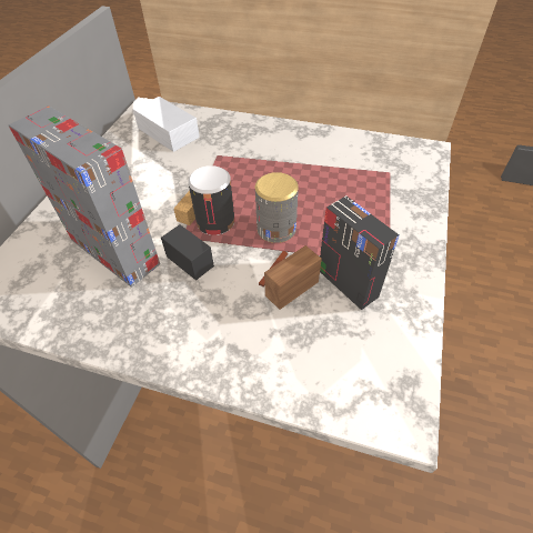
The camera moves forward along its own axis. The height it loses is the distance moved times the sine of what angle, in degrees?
51
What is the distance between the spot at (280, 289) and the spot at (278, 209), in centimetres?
14.7
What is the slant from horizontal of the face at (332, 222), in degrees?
90
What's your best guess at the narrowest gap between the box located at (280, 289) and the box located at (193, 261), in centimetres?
11.2
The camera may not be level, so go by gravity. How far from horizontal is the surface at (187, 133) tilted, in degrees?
90
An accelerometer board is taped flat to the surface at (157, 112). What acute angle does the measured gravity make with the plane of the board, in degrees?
90
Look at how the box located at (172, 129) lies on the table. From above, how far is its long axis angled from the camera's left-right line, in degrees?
44
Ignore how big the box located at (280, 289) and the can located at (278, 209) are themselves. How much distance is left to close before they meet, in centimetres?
6.9
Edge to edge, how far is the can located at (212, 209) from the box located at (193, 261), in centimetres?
3.9
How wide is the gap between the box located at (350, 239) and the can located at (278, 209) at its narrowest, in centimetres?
8.5
